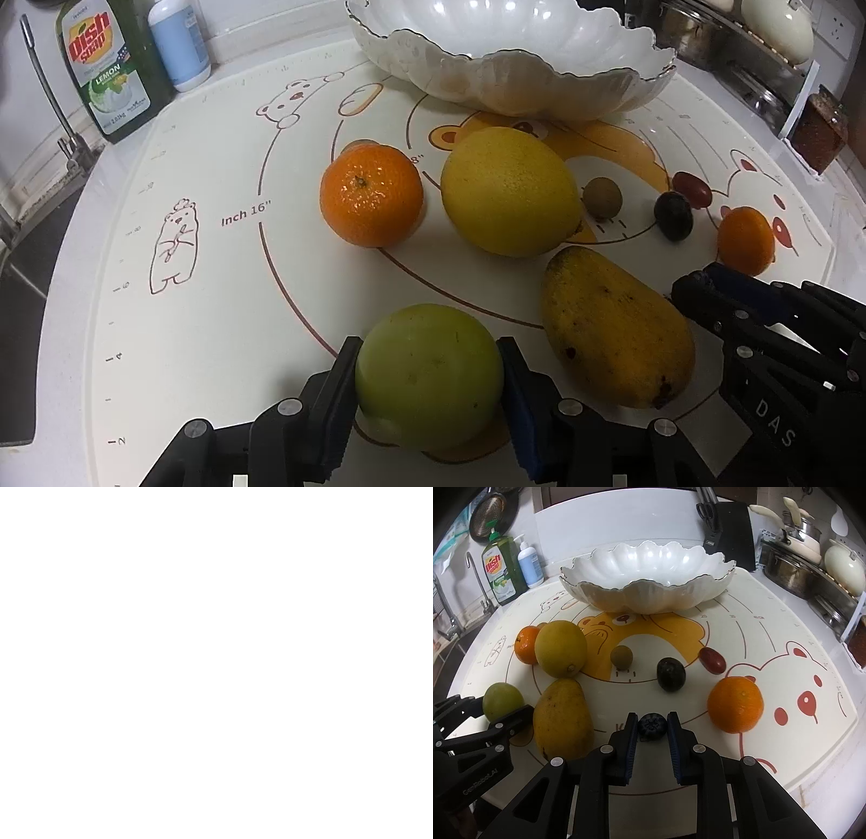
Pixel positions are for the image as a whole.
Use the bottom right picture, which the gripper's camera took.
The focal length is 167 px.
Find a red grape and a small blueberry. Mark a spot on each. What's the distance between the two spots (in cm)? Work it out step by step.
Red grape: at (712, 660), depth ≈ 15.2 cm
Small blueberry: at (651, 724), depth ≈ 11.4 cm
Offset in the image plane ≈ 7.6 cm
Depth offset = 15.2 - 11.4 = 3.8 cm
Straight-line distance = √(offset in the image plane² + depth offset²) = √(7.6² + 3.8²) = 8.5 cm
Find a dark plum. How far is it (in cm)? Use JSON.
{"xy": [671, 673], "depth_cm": 13.6}
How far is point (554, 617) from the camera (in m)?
0.237
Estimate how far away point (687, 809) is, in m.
0.088
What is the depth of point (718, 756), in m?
0.068
